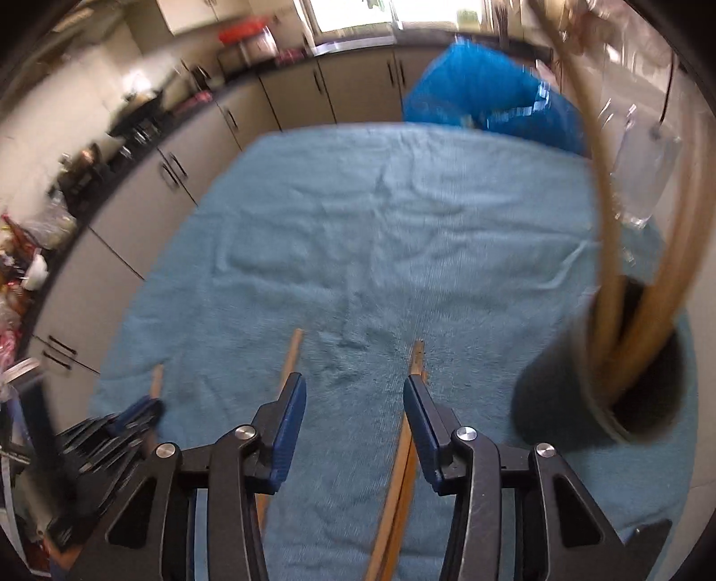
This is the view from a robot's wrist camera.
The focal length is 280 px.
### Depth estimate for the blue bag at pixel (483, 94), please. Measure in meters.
0.434

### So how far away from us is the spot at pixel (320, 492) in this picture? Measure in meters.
0.153

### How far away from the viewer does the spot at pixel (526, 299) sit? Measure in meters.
0.191

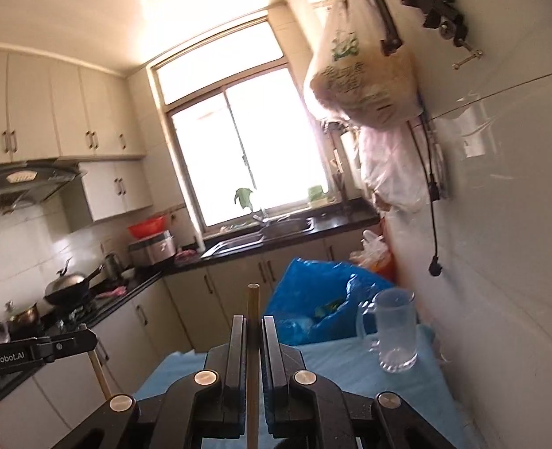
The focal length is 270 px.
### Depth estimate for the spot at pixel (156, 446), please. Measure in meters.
0.044

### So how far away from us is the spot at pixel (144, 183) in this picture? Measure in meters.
2.164

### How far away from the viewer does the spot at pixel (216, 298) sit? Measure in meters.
1.691

